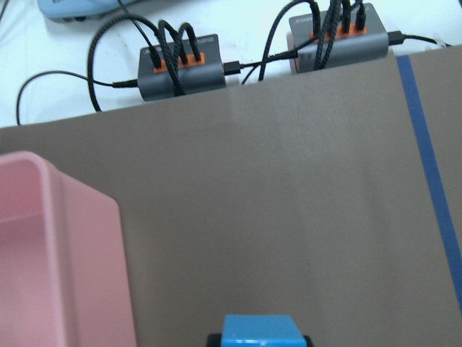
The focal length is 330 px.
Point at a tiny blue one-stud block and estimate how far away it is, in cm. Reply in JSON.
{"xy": [242, 330], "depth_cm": 13.1}
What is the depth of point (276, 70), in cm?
43.5
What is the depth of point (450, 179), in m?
0.28
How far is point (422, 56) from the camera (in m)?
0.30
